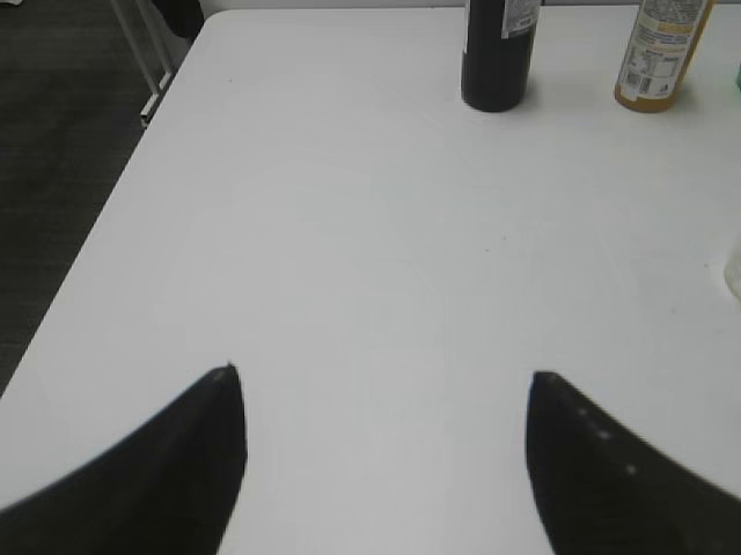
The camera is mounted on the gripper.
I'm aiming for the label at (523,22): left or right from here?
right
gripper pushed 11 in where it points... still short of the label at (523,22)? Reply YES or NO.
YES
